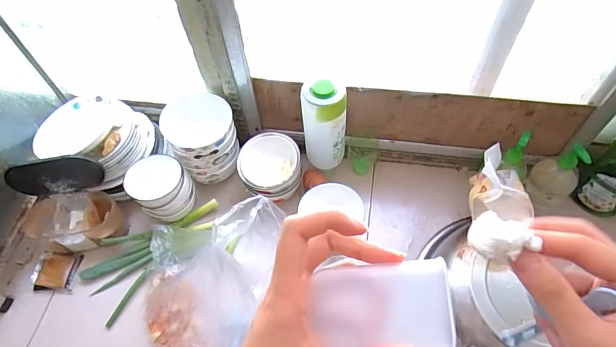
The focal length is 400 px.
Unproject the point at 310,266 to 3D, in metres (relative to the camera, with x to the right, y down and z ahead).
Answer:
(0.002, 0.064, 0.268)

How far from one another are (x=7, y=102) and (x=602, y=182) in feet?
3.61

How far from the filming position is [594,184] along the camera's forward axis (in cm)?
77.1

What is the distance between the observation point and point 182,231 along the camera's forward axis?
767 millimetres

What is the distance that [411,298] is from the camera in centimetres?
26.0

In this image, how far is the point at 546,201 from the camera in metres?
0.80

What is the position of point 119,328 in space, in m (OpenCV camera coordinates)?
(-0.344, 0.285, 0.719)

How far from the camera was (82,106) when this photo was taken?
820mm

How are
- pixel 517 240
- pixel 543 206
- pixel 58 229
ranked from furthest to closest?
pixel 543 206
pixel 58 229
pixel 517 240

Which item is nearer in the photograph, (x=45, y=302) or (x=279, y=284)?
(x=279, y=284)

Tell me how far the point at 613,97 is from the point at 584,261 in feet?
1.88

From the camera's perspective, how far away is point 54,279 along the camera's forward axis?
0.76 metres

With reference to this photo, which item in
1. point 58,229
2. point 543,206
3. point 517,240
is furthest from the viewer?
point 543,206

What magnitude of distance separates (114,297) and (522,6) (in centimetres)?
84.7

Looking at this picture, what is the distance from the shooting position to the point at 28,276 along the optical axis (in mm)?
765

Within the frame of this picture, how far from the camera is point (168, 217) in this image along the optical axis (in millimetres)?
779

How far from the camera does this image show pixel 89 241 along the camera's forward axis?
794 millimetres

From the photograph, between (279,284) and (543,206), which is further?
(543,206)

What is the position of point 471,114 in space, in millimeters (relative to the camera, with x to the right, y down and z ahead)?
(306, -108, 753)

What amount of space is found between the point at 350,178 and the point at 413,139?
0.16 metres

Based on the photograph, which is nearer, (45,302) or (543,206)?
(45,302)

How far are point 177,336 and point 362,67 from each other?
1.942 feet

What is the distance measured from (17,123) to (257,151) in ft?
1.42
